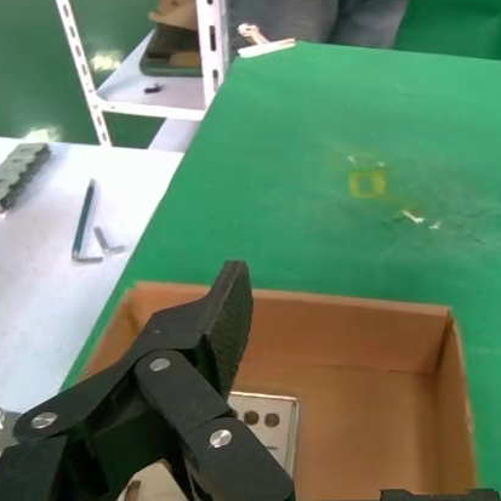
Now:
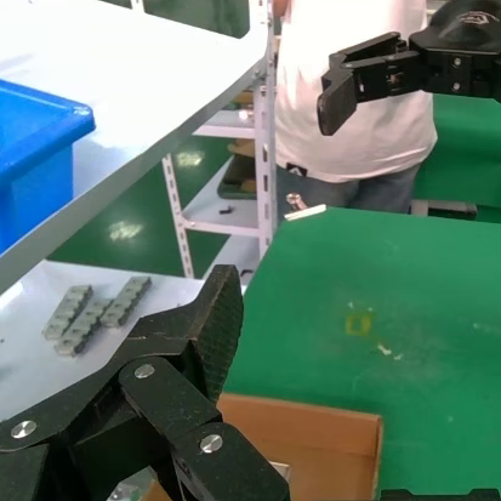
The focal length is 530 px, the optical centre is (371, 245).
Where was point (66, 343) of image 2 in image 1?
out of view
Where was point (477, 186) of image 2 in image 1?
[465, 45]
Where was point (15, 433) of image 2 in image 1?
on the gripper
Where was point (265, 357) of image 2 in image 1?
[233, 232]
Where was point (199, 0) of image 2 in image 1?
out of view
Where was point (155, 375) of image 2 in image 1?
on the gripper
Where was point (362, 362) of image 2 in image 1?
[384, 234]
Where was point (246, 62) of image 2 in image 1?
out of view
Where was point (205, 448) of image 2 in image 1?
on the gripper
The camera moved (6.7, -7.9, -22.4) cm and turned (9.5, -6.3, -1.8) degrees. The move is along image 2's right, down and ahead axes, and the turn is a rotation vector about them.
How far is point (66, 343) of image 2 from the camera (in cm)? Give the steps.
Same point in image 1: out of view, so can't triangulate
Estimated depth ~ 75.4 cm
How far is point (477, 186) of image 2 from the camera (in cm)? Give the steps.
Same point in image 1: (465, 45)
Lens distortion: small
With the camera's turn undone = (465, 45) rotated by (-9.5, 6.3, 1.8) degrees = (526, 140)
Disparity in x = 526 - 477 = 49 px
Pixels from centre = 526 - 371 = 155 px
Depth = (focal length * move right - pixels from centre * move ahead) / disparity = (530 * 6.7 - 155 * (-22.4)) / 49 = (3551 - (-3472)) / 49 = 7023 / 49 = 143.3 cm
